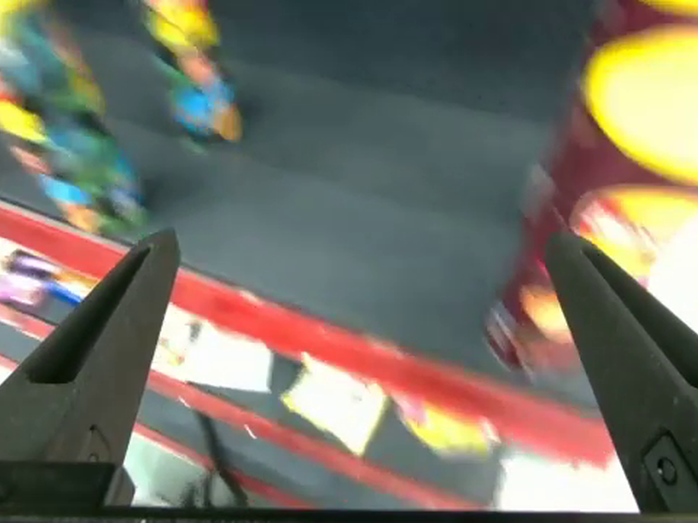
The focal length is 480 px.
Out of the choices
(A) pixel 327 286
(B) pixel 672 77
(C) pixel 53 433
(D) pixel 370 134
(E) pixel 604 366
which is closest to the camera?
(C) pixel 53 433

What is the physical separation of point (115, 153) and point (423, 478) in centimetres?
57.4

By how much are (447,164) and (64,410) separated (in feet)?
1.422

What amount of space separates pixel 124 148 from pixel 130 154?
1.2 centimetres

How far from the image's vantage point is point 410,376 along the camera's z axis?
0.358 m

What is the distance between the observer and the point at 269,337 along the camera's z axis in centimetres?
39.2

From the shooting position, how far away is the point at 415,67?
51.2 centimetres

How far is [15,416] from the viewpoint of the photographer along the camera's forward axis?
68 mm

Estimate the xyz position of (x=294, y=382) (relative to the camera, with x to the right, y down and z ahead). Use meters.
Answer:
(-0.089, 0.191, 0.755)

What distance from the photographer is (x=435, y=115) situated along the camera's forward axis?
0.510 meters

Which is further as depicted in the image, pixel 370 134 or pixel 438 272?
pixel 370 134

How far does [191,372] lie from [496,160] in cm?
56.2

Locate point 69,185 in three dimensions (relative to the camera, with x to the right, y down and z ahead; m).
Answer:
(-0.220, -0.060, 0.364)

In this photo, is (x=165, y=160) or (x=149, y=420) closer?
(x=165, y=160)

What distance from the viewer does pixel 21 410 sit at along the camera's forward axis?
69mm

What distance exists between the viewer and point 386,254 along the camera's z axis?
40.2cm

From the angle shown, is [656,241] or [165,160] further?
[165,160]

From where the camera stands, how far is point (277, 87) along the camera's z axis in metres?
0.543

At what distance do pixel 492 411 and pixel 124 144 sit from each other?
0.433m

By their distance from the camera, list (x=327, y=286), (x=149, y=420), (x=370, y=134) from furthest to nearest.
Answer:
(x=149, y=420), (x=370, y=134), (x=327, y=286)

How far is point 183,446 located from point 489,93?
1013mm

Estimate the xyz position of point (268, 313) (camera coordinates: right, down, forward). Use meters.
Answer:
(-0.065, 0.041, 0.379)

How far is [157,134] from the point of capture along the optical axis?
501mm
